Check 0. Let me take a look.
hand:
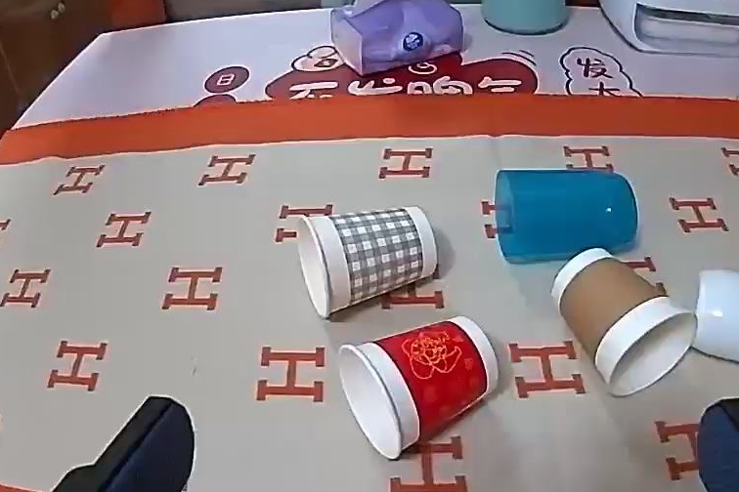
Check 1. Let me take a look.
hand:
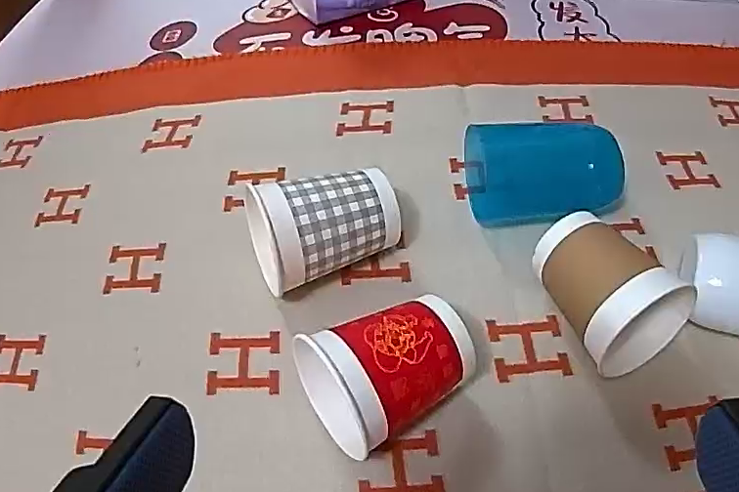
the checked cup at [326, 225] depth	34.8 cm
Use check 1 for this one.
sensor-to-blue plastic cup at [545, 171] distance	39.0 cm
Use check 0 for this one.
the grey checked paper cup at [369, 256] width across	5.9 cm
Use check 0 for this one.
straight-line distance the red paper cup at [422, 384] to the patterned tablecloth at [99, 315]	28.0 cm
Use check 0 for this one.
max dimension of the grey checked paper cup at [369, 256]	10.2 cm
